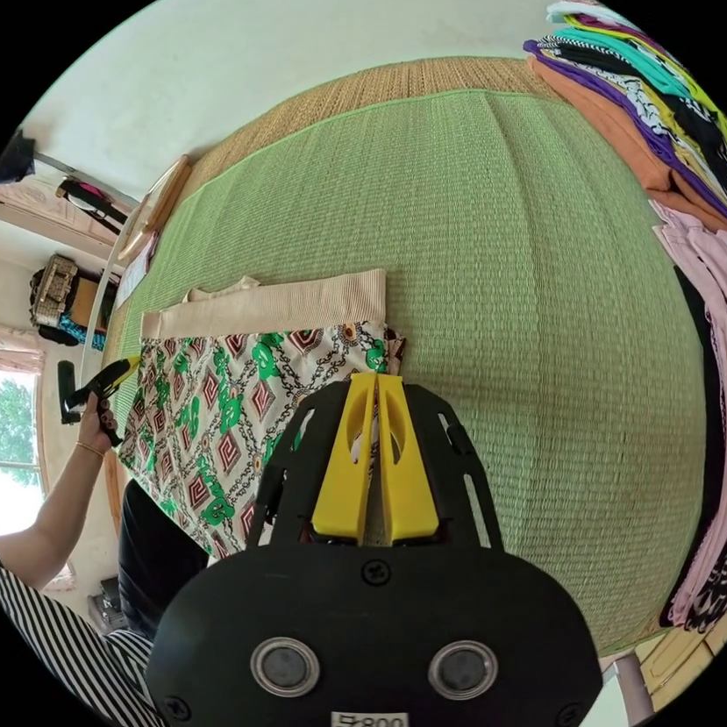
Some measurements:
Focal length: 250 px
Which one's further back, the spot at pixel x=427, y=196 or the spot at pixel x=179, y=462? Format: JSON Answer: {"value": "spot at pixel x=179, y=462"}
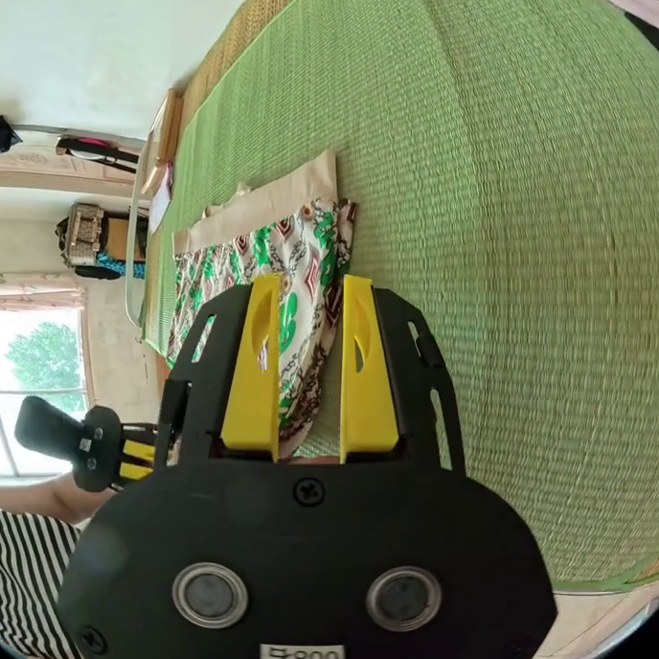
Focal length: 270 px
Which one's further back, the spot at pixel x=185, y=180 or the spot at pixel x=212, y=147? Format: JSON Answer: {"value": "spot at pixel x=185, y=180"}
